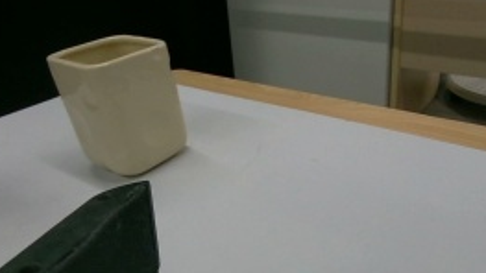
### Find the true width of the cup near (113, 76). Measure in centimeters. A rough figure will do. Tell me briefly.
9 cm or so.

### Along its longest axis, how long is the cup near (113, 76), in centimeters? A rough figure will do. Tell me briefly.
Estimated 13 cm.

